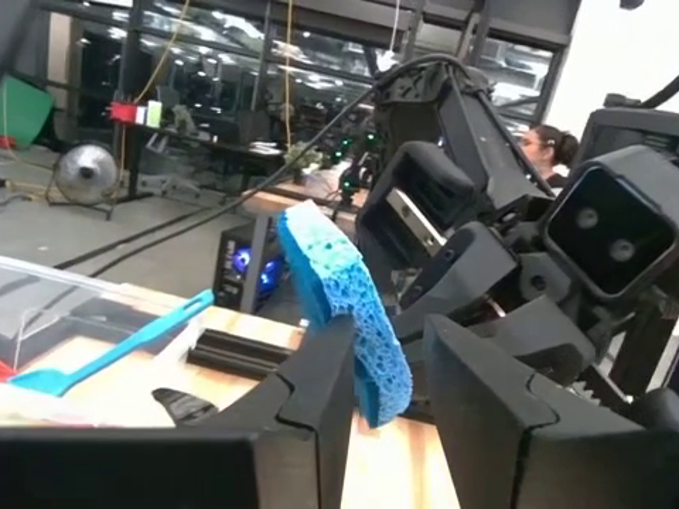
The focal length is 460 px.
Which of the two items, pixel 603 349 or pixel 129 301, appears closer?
pixel 603 349

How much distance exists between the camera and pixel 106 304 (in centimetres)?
45.9

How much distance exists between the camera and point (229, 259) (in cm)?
257.6

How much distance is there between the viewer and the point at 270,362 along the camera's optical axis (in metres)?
0.63

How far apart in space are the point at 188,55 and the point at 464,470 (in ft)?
15.47

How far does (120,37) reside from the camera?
431.6cm

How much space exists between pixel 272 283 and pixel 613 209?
8.078ft

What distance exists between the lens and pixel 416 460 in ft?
1.71

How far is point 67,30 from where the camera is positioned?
438.7 centimetres

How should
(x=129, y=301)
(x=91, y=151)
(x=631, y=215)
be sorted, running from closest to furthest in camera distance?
(x=631, y=215)
(x=129, y=301)
(x=91, y=151)

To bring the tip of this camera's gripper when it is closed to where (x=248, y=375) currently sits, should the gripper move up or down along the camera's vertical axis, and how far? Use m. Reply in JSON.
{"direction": "down", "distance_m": 0.142}

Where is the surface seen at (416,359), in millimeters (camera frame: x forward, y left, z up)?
(176, -30, -41)

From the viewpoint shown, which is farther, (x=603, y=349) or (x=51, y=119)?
(x=51, y=119)

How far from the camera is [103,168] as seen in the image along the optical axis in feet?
12.09

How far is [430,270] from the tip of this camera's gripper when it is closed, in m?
0.09

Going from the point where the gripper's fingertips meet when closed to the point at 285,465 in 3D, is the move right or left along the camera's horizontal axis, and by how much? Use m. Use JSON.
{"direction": "left", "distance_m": 0.018}

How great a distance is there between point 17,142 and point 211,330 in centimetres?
514.6

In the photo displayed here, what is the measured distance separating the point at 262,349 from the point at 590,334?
52.5cm

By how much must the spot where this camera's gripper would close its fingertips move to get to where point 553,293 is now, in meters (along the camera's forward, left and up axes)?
(0.078, -0.076, 0.004)

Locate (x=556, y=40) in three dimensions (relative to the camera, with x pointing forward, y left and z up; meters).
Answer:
(4.183, -2.013, 1.984)

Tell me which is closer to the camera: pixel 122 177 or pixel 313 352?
pixel 313 352

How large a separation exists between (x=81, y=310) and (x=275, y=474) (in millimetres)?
500

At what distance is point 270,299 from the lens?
99.14 inches

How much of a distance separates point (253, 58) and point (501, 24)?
2326mm

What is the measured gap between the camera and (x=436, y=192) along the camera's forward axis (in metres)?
0.22

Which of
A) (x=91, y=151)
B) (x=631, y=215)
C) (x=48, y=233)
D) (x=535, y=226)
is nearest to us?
(x=631, y=215)

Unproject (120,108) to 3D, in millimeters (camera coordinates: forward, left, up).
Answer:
(3824, 1809, 1212)
